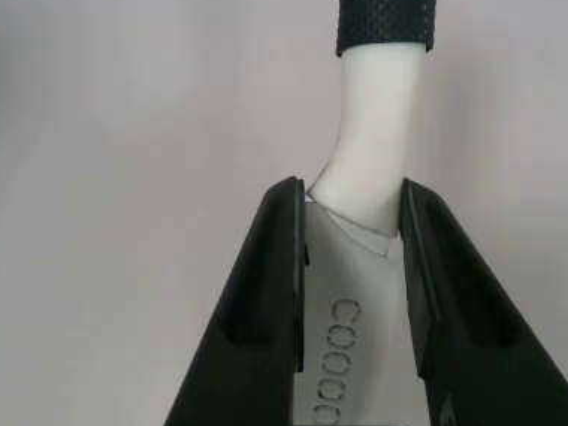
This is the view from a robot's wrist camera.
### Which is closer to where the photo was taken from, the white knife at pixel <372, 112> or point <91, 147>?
the white knife at pixel <372, 112>

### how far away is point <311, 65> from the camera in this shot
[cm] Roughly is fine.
Depth: 28 cm.

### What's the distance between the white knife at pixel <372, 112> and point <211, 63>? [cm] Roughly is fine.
About 19 cm, straight-line.

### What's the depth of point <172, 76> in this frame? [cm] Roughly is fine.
Somewhere near 28 cm.

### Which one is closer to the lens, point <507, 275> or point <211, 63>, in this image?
The nearer one is point <507, 275>.

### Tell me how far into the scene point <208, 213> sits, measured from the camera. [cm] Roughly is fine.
Estimated at 26 cm.

